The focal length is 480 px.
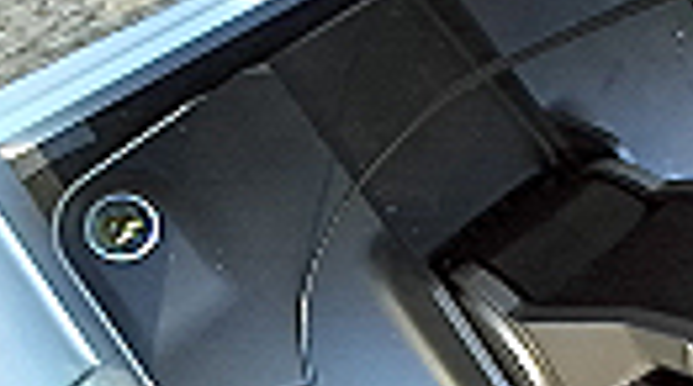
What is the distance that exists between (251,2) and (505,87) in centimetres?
35.2

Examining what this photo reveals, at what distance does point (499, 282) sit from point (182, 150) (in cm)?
27.9

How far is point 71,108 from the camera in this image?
0.589 m

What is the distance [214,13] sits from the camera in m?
0.620

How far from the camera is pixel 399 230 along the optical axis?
0.442 m

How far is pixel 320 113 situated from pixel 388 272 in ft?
0.561

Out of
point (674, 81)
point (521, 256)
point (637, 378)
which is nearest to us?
point (637, 378)

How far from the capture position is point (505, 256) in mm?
354

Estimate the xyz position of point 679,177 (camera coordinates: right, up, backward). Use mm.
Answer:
(334, 16, -461)

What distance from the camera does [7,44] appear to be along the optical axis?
0.484m

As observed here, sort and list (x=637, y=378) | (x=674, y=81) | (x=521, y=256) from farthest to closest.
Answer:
(x=674, y=81), (x=521, y=256), (x=637, y=378)

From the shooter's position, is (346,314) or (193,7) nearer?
(346,314)

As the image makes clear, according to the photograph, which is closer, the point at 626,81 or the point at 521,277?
the point at 521,277

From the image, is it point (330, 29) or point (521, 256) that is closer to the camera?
point (521, 256)

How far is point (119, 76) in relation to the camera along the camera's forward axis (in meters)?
0.593

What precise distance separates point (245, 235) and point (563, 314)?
0.824 ft

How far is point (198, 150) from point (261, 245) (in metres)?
0.098

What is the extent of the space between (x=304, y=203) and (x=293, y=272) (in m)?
0.059

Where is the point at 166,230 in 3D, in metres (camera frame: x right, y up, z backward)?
(-0.146, -0.031, -0.394)

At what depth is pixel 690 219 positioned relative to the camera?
0.944 feet

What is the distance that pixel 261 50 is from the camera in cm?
70.0

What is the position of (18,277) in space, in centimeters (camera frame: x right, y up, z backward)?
(-29.4, -7.7, -43.7)

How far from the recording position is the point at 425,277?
37.7 centimetres
